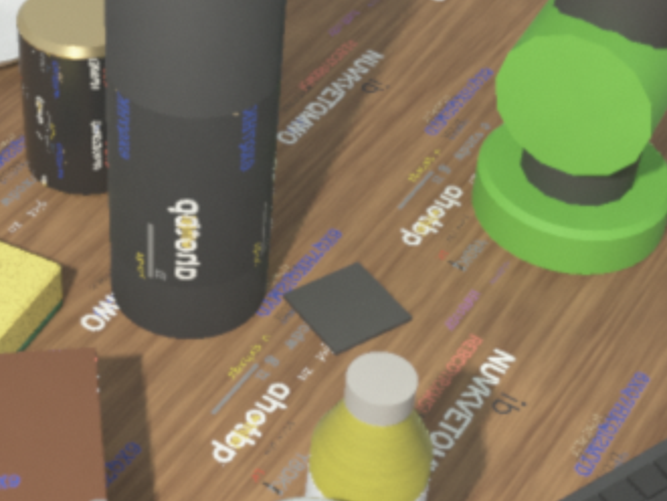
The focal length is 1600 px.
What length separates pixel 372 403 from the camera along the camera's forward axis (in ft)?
2.172

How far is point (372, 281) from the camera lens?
3.010ft

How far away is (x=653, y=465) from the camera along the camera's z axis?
82.0 centimetres

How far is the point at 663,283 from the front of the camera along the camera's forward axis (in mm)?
940

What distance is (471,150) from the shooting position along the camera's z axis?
1016mm
